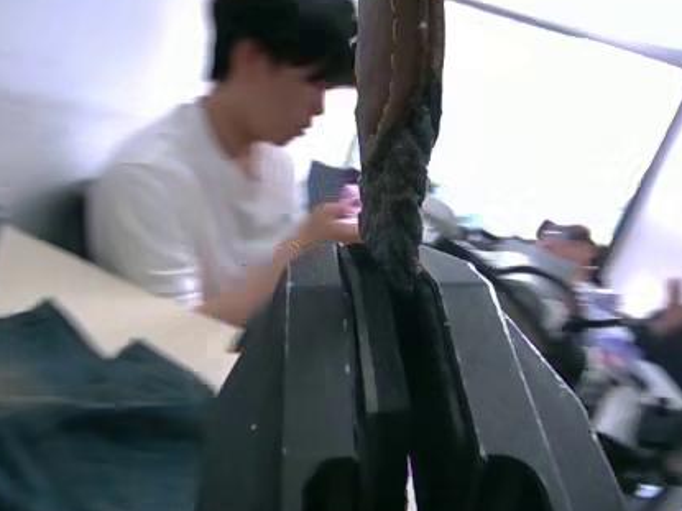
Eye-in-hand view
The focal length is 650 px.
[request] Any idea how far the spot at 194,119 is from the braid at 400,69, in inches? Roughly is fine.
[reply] about 34 inches
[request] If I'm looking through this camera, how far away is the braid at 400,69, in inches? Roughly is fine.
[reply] about 3 inches
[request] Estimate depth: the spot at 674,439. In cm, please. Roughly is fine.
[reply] about 40 centimeters
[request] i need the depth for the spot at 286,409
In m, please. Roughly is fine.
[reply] about 0.06 meters
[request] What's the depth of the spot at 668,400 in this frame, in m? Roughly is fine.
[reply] about 0.41 meters
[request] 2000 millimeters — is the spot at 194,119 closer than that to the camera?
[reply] yes
